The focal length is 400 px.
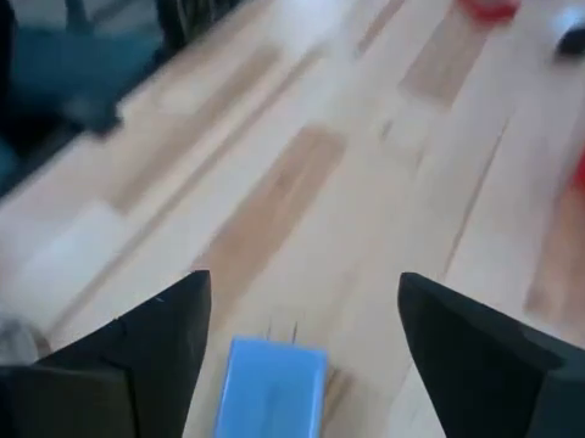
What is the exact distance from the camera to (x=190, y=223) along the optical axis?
9.95 inches

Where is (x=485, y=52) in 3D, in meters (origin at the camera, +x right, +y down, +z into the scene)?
(0.174, -0.150, 0.367)

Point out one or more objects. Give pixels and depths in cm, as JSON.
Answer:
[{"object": "blue block", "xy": [267, 386], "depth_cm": 17.3}]

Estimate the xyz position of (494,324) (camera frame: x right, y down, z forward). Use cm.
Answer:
(3.8, 2.0, 7.6)

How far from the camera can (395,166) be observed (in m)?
0.286

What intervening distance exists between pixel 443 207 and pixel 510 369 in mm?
214

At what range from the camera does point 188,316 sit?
8.3 cm

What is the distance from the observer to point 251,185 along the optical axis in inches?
10.71

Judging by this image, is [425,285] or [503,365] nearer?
[503,365]

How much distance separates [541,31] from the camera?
389 mm

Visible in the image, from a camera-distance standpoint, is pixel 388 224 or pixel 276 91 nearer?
pixel 388 224

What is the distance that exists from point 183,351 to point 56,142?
27.3 centimetres

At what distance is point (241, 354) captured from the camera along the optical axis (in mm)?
181

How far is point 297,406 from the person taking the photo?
6.67 inches

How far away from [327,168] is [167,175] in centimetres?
11.3

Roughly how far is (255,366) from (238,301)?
5.3 cm

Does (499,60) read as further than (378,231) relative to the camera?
Yes

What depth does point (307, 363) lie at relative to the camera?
180 mm
